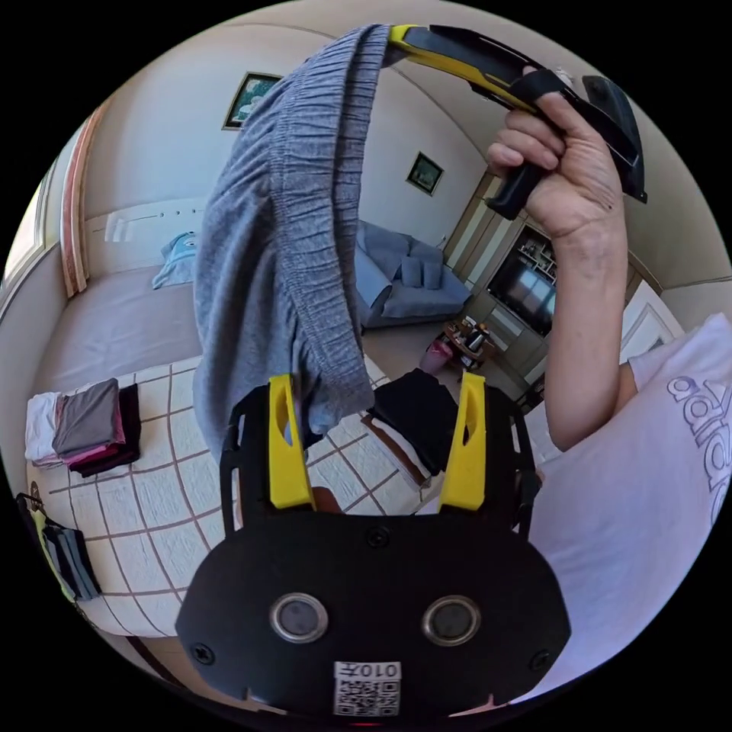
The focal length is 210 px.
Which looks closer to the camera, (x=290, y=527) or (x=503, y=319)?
(x=290, y=527)

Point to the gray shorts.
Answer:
(268, 252)

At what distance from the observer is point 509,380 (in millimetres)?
3372

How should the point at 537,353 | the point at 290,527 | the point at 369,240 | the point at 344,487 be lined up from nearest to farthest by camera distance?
the point at 290,527 < the point at 344,487 < the point at 369,240 < the point at 537,353

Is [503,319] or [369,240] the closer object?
[369,240]

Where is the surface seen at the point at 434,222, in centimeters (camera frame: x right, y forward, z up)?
(117.8, 312.3, 265.0)

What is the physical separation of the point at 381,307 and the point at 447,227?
105.28 inches

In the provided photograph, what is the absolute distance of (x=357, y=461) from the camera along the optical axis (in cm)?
82.9

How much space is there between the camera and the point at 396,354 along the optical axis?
2.581 meters

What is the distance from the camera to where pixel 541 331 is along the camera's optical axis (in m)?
3.137

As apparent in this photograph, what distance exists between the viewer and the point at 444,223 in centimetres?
325.6

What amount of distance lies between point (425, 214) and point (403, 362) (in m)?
2.563

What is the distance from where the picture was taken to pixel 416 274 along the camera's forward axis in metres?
3.144

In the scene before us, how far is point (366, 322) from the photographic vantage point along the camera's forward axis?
240.2 centimetres

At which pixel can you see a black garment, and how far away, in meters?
[419,403], 0.886 meters

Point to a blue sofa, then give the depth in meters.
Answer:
(403, 281), 2.964 meters

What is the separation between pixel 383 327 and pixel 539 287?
309.9cm

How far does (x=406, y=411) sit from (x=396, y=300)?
1.956 m

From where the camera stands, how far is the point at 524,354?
335.3 centimetres

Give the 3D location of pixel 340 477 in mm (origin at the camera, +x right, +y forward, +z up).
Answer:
(-104, 768, -405)

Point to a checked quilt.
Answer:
(152, 502)
